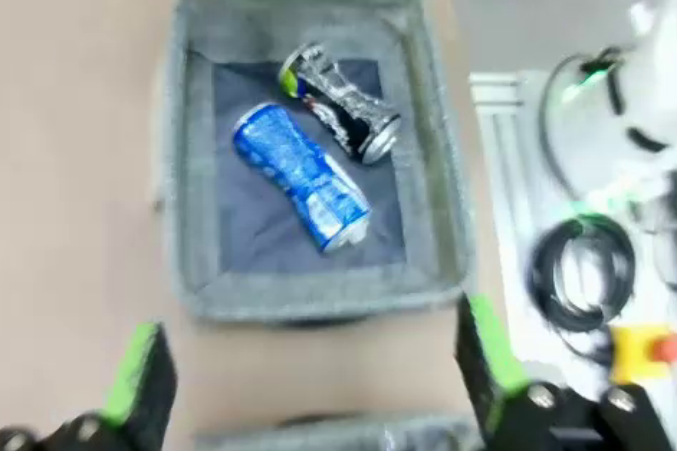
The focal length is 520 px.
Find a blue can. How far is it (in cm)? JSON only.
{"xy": [301, 175], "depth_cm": 41.6}
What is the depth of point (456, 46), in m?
0.522
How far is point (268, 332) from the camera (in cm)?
42.4
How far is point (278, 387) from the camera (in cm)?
40.9
